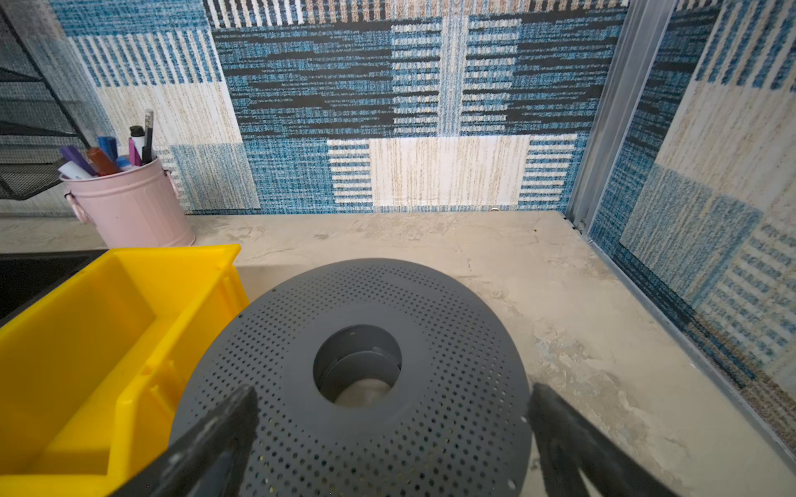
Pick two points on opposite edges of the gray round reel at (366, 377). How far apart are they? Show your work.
Physical size ≈ 20.4 cm
Edges: (191, 377), (526, 377)
Apparent size = 526 - 191 = 335 px
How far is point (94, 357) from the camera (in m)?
0.234
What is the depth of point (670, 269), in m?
0.330
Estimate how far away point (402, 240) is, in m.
0.403
